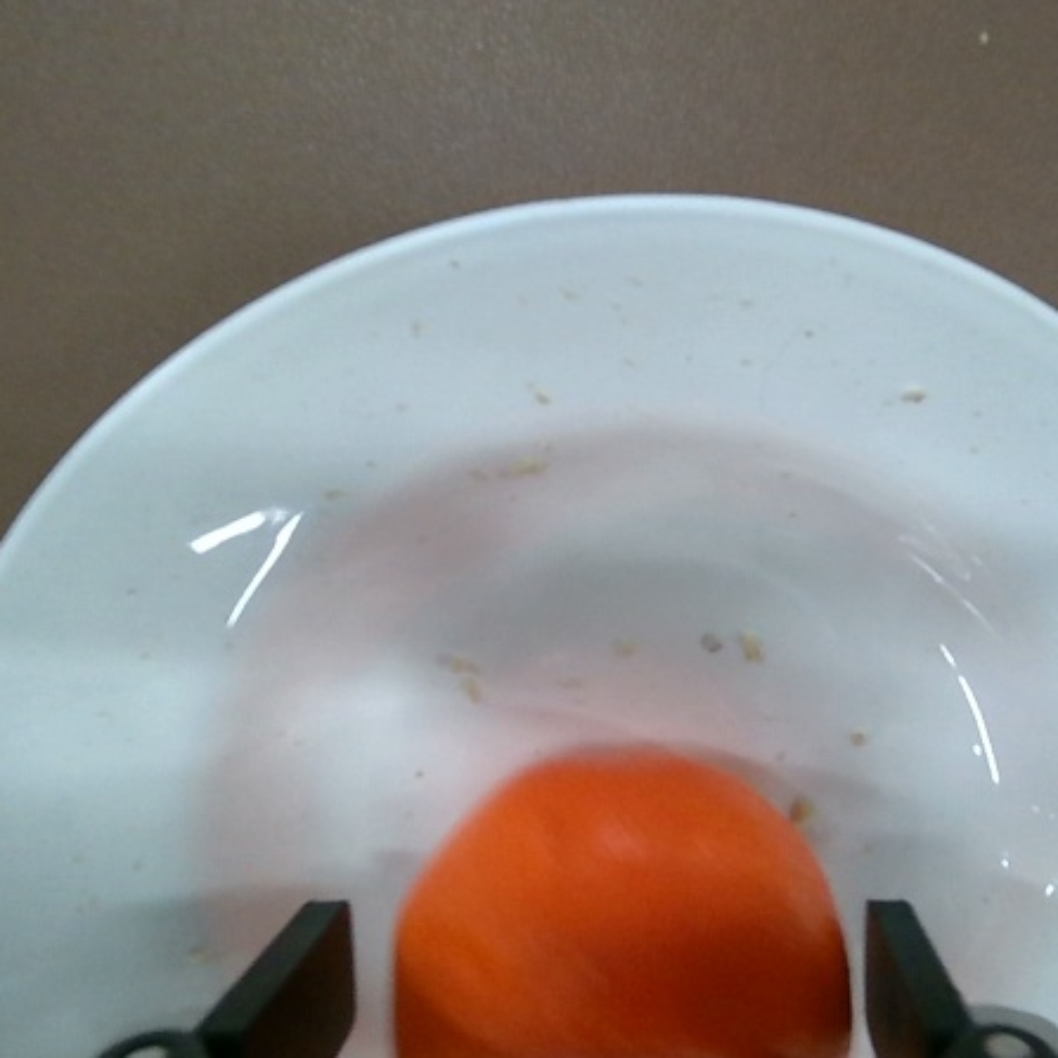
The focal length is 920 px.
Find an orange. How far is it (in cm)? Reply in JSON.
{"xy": [623, 938], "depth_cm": 13.1}
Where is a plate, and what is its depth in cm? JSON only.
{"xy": [614, 379], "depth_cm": 14.7}
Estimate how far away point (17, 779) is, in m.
0.14
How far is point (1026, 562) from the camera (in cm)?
16.3
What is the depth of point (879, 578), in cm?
17.1
